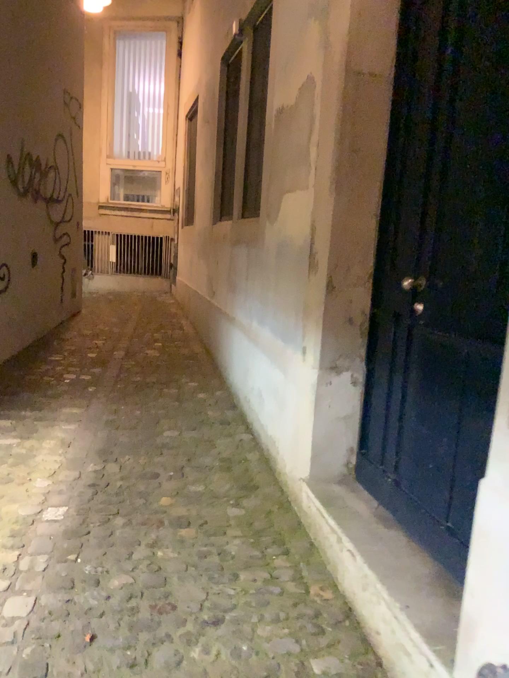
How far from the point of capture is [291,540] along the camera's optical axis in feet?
7.00

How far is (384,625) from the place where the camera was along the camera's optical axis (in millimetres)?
1604

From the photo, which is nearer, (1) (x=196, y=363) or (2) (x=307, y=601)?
(2) (x=307, y=601)

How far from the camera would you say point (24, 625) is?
1646 millimetres

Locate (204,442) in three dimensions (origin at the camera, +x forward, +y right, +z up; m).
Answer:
(2.94, -0.26, -0.58)

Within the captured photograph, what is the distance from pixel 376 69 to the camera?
2.05 metres

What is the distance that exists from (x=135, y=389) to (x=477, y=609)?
2.71 metres

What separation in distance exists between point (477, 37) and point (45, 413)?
269cm

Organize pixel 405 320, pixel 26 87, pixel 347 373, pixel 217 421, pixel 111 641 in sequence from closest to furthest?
pixel 111 641, pixel 405 320, pixel 347 373, pixel 217 421, pixel 26 87

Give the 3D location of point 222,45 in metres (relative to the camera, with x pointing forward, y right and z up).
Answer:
(4.39, -0.24, 2.24)

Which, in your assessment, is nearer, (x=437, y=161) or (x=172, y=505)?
(x=437, y=161)

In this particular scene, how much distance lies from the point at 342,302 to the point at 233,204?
7.84 ft

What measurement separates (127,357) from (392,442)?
2.57 meters

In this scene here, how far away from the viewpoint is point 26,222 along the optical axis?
4215 millimetres

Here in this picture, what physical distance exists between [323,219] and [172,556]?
4.47 feet

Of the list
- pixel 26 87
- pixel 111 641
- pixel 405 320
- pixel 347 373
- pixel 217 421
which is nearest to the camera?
pixel 111 641

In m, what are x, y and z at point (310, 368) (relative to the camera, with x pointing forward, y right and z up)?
(2.28, 0.23, -0.15)

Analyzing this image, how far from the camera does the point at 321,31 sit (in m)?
2.23

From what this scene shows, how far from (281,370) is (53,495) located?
112cm

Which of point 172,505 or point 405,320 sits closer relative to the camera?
point 405,320

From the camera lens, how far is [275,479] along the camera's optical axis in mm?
2604

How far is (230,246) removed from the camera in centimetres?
389

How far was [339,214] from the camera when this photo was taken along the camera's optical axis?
2.13 m
